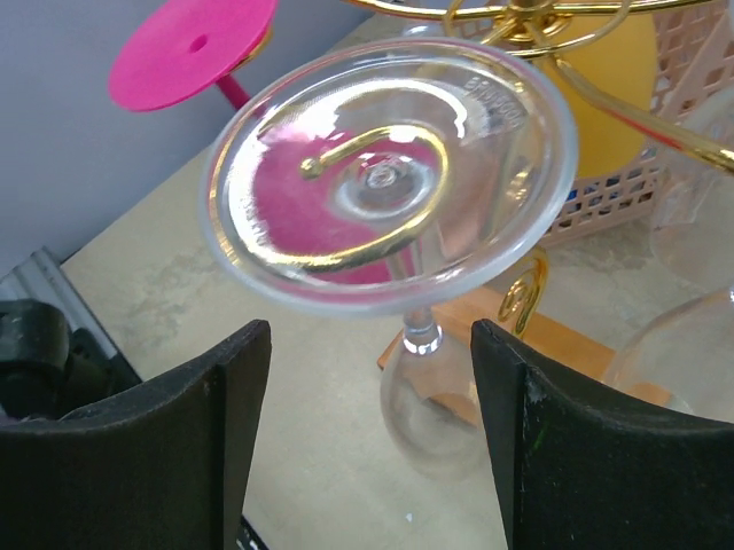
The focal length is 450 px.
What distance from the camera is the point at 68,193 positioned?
63.6 centimetres

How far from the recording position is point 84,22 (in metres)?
0.559

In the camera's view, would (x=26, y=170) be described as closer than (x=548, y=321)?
No

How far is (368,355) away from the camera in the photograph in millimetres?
443

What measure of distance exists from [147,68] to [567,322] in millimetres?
380

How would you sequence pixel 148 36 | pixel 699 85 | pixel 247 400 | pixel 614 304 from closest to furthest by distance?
pixel 247 400 < pixel 148 36 < pixel 699 85 < pixel 614 304

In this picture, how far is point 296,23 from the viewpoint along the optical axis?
74.9 cm

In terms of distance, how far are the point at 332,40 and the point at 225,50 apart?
74.9 centimetres

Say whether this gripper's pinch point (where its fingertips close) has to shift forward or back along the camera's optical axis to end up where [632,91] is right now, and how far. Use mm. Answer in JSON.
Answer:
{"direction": "forward", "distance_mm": 103}

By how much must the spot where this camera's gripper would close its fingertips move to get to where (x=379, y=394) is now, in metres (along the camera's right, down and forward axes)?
(0.005, 0.090, 0.270)

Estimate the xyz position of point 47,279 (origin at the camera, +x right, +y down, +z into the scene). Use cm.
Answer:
(-45.5, -0.3, 61.8)

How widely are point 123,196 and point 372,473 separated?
57.4 centimetres

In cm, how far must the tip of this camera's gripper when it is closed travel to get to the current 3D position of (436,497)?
26.9

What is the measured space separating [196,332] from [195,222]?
177 millimetres

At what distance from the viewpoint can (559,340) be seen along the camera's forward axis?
38.7cm

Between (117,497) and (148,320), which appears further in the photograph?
(148,320)

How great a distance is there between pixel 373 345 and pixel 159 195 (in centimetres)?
42.7

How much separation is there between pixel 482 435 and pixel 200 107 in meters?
0.639

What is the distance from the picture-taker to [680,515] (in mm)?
54

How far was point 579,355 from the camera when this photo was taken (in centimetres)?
37.6

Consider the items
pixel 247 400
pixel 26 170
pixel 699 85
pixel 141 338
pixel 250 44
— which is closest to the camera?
pixel 247 400

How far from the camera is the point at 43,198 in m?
0.619

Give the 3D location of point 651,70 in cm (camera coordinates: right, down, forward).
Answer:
(15.5, -11.8, 24.9)

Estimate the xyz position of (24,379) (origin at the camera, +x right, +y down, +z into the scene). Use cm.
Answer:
(-28.8, 8.1, 36.6)

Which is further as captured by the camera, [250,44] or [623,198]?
[623,198]

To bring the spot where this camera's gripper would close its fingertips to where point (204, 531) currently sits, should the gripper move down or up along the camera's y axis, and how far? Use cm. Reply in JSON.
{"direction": "down", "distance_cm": 3.5}

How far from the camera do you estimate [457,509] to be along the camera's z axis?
35.3cm
